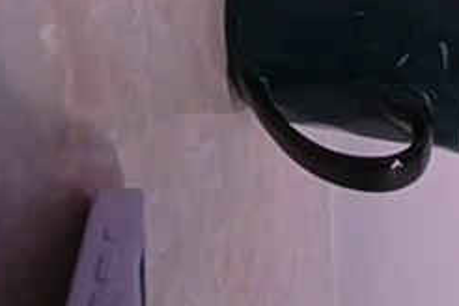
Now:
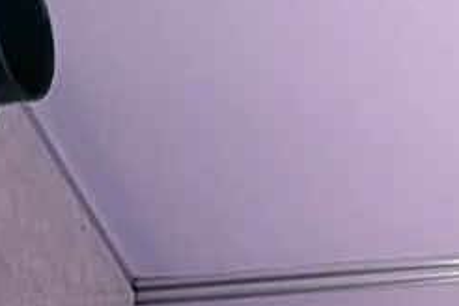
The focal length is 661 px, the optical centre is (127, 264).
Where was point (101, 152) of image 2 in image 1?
[382, 227]
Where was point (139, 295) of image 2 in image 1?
out of view
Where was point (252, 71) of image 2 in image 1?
out of view
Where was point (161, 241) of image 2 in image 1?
out of view
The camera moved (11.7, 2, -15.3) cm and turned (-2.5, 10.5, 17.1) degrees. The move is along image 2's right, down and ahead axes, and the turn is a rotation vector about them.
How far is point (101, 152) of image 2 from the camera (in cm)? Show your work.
Match in image 1: (382, 227)
Lens distortion: too large to triangulate
Depth ≈ 67.6 cm
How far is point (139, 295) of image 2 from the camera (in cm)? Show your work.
Match in image 1: out of view, so can't triangulate
Depth ≈ 94.2 cm
